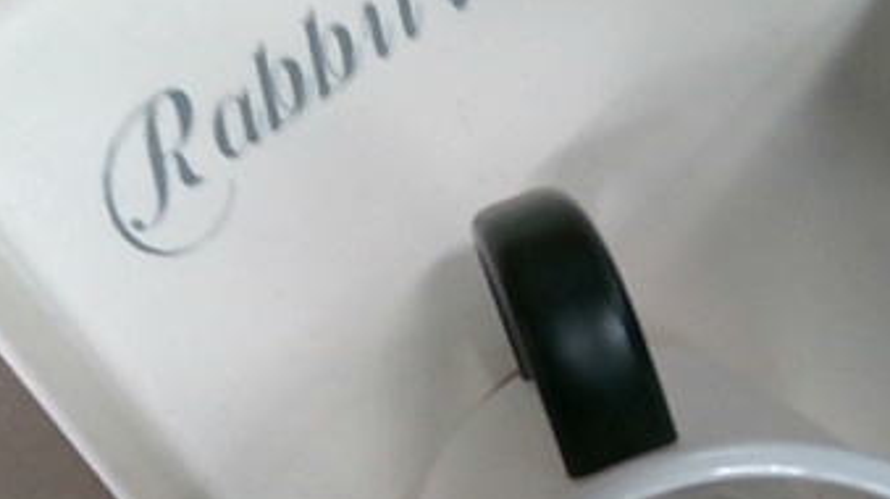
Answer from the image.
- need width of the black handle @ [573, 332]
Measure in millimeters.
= 16
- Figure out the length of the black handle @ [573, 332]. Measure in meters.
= 0.040
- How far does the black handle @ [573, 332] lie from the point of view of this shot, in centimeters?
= 13.1
